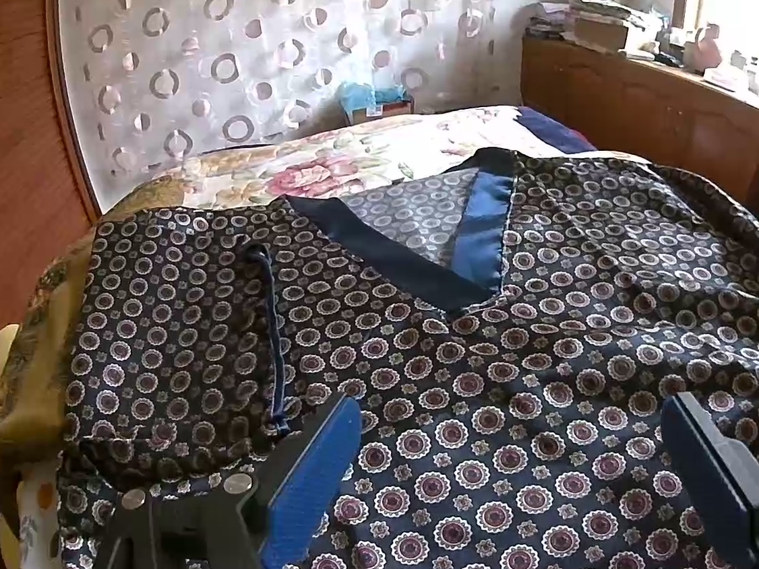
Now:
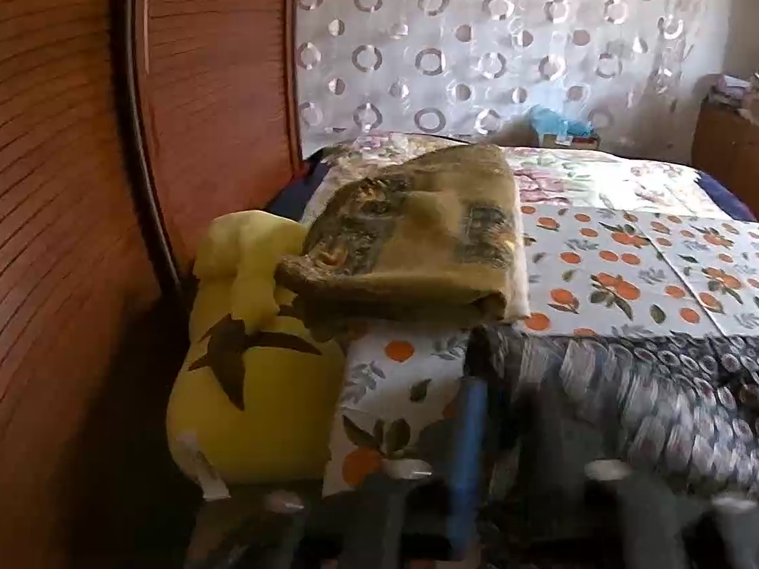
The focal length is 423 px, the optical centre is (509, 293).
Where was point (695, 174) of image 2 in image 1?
[515, 112]
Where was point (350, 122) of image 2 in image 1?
[163, 155]
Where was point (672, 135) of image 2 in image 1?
[495, 76]
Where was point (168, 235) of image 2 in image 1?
out of view
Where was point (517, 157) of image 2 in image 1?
[312, 147]
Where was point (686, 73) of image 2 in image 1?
[500, 9]
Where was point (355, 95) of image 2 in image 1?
[162, 125]
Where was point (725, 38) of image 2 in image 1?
out of view
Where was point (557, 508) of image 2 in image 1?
on the gripper
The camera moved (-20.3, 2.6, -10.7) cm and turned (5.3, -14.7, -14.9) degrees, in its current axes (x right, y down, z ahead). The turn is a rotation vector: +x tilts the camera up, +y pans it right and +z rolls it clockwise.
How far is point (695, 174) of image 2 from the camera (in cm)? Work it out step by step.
Same point in image 1: (515, 112)
Lens distortion: too large to triangulate
Estimated depth ≈ 148.1 cm
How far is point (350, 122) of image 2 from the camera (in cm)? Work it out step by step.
Same point in image 1: (163, 155)
Lens distortion: too large to triangulate
Estimated depth ≈ 189.4 cm
